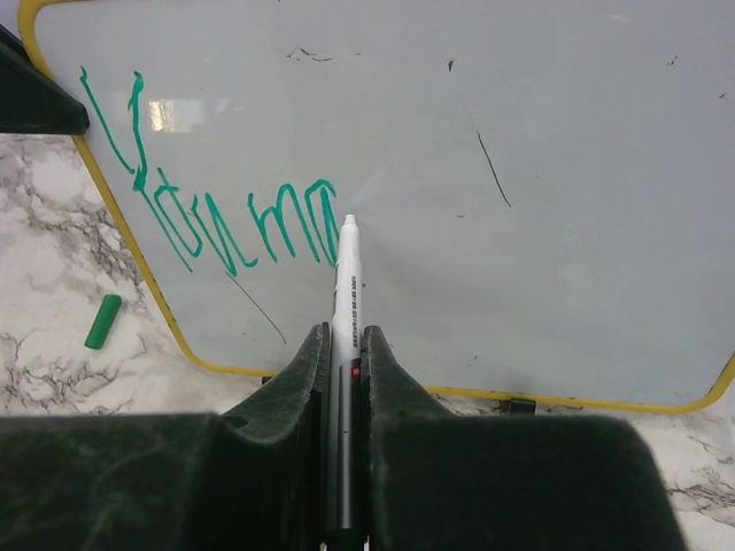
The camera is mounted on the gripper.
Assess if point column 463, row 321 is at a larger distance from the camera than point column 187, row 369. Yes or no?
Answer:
No.
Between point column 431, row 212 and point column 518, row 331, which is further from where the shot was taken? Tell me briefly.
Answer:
Point column 518, row 331 is deeper.
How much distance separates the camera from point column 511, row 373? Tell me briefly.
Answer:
It's roughly 9.6in from the lens.
